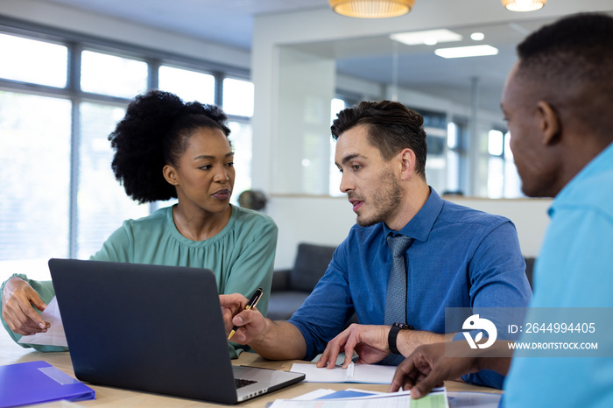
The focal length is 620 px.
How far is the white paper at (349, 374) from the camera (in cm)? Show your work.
Edge pixels: (290, 371), (395, 372)
Real size ~ 23.8 cm
Apparent size = sqrt((395 - 290)**2 + (372 - 371)**2) = 105 px
Distance = focal length * real size / apparent size = 620 * 23.8 / 105 = 140.5 cm
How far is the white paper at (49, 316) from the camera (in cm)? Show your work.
Edge pixels: (54, 297), (53, 346)
Real size ~ 12.8 cm
Apparent size = sqrt((54 - 53)**2 + (346 - 297)**2) = 49 px
Distance = focal length * real size / apparent size = 620 * 12.8 / 49 = 162.0 cm
